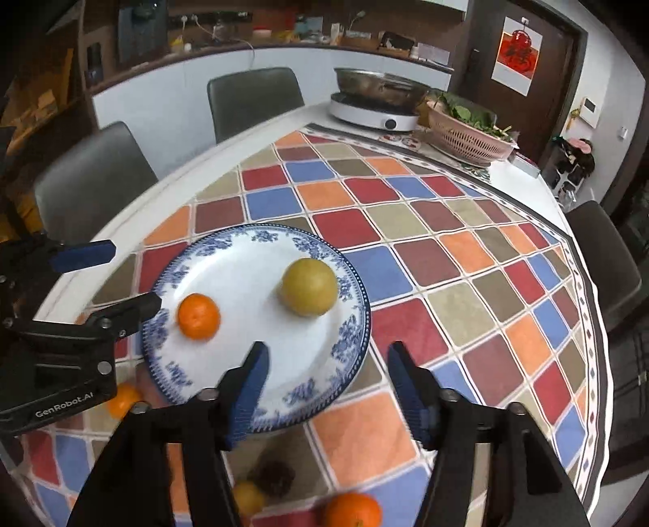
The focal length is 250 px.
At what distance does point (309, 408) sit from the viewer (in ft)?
0.54

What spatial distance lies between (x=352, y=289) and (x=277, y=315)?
7.3 centimetres

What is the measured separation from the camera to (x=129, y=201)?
53.6cm

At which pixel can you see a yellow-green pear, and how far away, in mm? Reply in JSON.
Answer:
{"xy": [309, 287], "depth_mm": 189}

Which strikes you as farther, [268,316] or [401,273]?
[401,273]

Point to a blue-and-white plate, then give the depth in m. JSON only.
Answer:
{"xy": [349, 345], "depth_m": 0.201}

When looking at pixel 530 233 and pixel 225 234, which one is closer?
pixel 225 234

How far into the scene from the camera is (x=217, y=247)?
0.26m

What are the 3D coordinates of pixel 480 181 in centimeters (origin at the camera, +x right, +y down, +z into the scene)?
(34.2, -21.9, 45.6)

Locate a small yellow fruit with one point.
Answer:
(248, 497)

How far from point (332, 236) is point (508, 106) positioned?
85.99 inches

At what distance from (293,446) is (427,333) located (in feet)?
0.52

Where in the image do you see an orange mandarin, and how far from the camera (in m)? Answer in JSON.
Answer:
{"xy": [199, 315], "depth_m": 0.186}

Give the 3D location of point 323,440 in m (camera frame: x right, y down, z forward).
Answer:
(-0.004, 0.122, 0.162)

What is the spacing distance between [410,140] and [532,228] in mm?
366

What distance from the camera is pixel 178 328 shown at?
7.83 inches

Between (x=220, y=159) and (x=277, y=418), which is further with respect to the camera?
(x=220, y=159)

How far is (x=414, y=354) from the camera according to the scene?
0.692 ft

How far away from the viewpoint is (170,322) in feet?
0.65

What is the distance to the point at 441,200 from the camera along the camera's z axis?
0.37m

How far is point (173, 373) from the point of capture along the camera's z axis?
169mm
